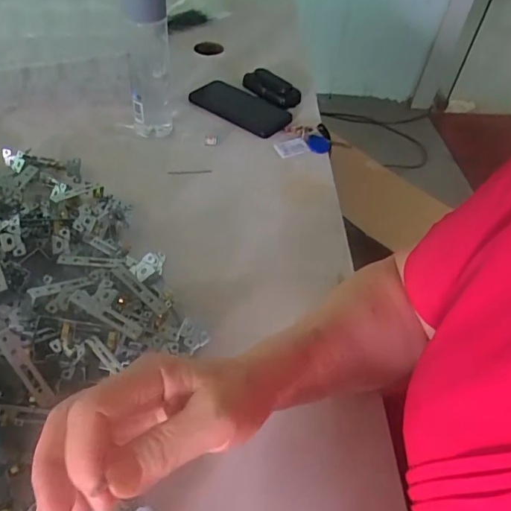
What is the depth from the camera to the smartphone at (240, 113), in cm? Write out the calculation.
Opposite edges: (198, 88), (283, 129)
Physical size across the view ≈ 15.0 cm
Size in the image = √((283 − 198)² + (129 − 88)²) = 94 px
Focal length ≈ 450 px
Depth = focal length × physical size / size in the image = 450 × 15.0 / 94 = 71.8 cm
